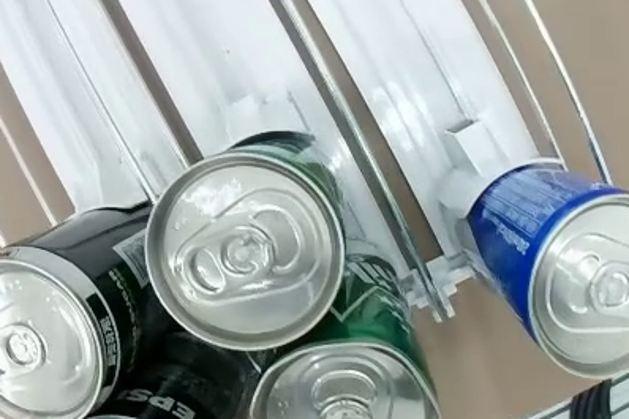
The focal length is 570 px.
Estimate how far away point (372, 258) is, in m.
0.234
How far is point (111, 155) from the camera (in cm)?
27.6
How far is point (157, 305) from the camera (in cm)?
19.0
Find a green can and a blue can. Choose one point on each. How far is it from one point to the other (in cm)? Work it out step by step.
Green can: pixel (343, 410), depth ≈ 15.1 cm
Blue can: pixel (587, 260), depth ≈ 13.5 cm
Difference in the image plane ≈ 7.5 cm
Depth difference = 15.1 - 13.5 = 1.6 cm
Distance = sqrt(difference in the image plane^2 + depth difference^2) = sqrt(7.5^2 + 1.6^2) = 7.7 cm
